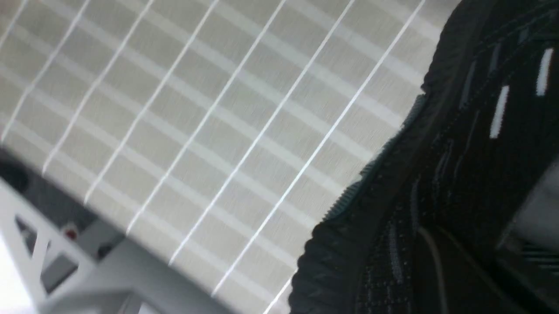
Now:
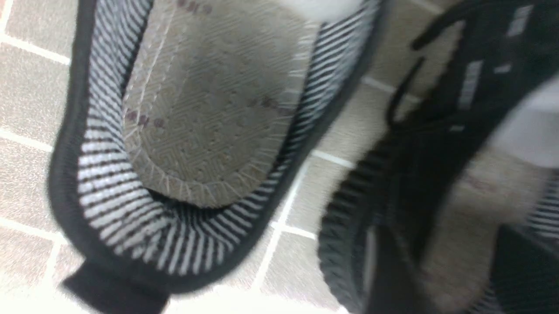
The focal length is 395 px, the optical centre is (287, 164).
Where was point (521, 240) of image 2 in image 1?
on the gripper
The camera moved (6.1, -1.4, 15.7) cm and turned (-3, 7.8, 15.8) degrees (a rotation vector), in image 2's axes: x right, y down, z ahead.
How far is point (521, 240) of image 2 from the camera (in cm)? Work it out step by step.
In image 1: it moves with the camera, so can't triangulate
Estimated depth: about 9.7 cm
